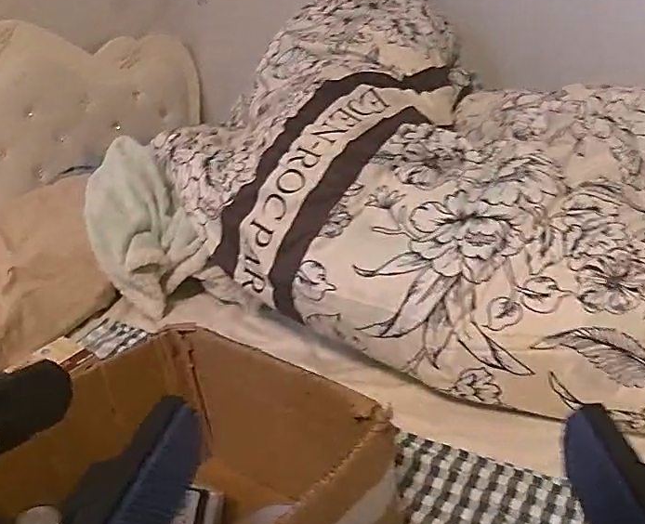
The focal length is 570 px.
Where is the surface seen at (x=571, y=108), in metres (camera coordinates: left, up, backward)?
(-0.338, 0.212, -0.717)

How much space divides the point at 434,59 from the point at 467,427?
618 millimetres

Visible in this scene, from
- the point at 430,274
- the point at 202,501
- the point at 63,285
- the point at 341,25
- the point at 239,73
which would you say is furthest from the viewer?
the point at 239,73

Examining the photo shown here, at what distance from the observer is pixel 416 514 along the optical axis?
44.8 centimetres

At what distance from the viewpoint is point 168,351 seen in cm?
47.7

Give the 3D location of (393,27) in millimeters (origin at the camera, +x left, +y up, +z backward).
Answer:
(-113, 393, -901)

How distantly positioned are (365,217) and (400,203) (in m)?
0.04

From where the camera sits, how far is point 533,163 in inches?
24.14

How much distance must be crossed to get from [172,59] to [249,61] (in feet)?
0.90

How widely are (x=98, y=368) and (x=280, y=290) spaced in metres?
0.26

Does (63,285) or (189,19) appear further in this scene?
(189,19)

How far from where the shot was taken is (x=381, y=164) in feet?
2.10

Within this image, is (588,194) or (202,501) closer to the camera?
(202,501)

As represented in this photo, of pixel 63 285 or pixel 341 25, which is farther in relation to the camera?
pixel 341 25

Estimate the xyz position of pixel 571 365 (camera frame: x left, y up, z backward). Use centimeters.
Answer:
(-22.9, -9.7, -49.2)

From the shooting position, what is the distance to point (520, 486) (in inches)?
17.98

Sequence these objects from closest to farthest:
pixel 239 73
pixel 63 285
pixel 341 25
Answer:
pixel 63 285
pixel 341 25
pixel 239 73

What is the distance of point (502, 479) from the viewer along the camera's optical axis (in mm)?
465

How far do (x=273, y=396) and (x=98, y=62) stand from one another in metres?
1.44

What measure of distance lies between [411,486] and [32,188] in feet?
4.27

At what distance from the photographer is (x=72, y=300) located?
2.527 ft

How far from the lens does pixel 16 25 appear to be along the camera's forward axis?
52.06 inches

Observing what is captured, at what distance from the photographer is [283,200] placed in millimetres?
650
